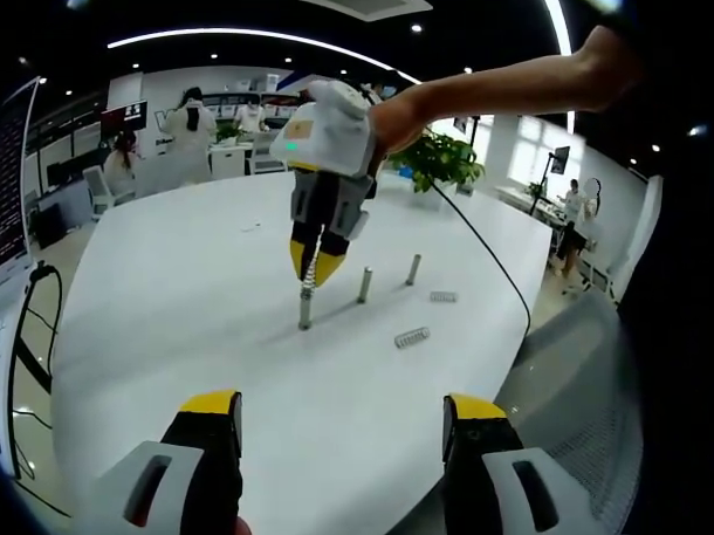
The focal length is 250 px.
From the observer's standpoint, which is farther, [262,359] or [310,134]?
[262,359]

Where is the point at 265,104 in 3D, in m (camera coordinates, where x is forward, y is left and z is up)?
(4.524, 2.053, 3.797)

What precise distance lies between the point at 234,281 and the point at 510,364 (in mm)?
453

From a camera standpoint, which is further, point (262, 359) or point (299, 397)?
point (262, 359)

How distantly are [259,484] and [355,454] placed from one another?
3.64 inches

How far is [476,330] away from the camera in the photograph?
1.167 feet

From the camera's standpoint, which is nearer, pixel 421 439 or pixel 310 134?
pixel 310 134

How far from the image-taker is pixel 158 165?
0.836 m

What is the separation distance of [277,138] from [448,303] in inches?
14.34

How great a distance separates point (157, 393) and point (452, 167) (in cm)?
97.1

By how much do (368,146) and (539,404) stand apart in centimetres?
40.3

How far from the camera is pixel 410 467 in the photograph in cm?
17.1

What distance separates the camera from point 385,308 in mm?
370

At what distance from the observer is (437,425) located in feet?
0.699

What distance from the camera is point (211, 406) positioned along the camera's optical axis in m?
0.078

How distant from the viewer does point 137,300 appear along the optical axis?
0.279 meters

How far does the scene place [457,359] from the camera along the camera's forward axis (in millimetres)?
298

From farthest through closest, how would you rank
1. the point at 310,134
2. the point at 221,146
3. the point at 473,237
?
the point at 221,146
the point at 473,237
the point at 310,134

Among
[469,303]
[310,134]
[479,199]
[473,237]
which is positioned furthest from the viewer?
[479,199]

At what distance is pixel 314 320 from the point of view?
326mm

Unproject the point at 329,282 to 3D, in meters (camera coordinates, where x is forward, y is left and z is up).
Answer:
(0.406, 0.045, -0.025)

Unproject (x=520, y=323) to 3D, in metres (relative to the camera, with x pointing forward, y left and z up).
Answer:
(0.386, -0.311, -0.101)

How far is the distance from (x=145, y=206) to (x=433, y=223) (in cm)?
101.6
